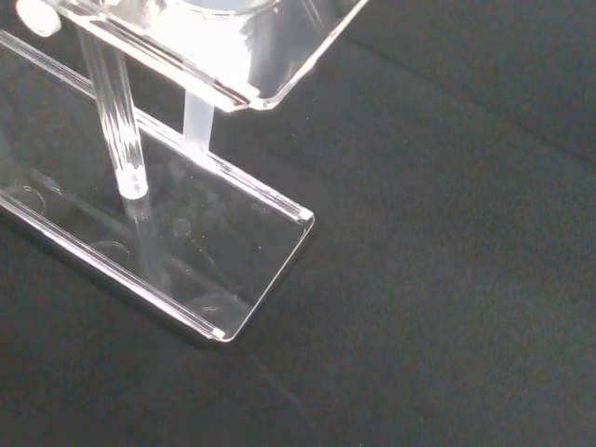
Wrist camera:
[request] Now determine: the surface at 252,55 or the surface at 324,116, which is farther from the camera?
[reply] The surface at 324,116
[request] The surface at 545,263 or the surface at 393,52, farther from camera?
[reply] The surface at 393,52
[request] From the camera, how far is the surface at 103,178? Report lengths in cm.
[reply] 34.6 cm
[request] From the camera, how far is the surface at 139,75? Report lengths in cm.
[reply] 39.0 cm
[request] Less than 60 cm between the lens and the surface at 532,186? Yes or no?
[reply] Yes
